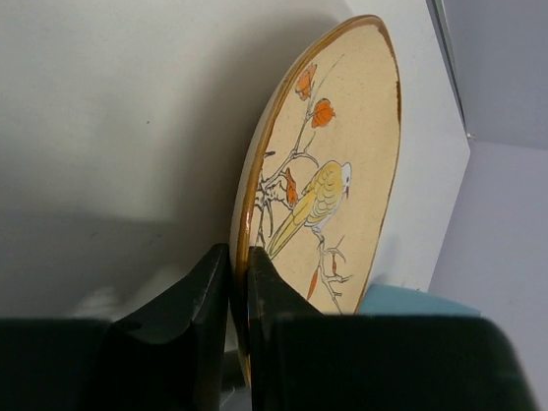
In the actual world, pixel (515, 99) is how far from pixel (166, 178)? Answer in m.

0.603

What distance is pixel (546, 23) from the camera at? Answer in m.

0.377

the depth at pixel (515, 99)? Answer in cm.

57.1

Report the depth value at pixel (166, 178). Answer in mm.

131

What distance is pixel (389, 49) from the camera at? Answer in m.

0.211

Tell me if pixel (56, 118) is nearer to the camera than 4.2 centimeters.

no

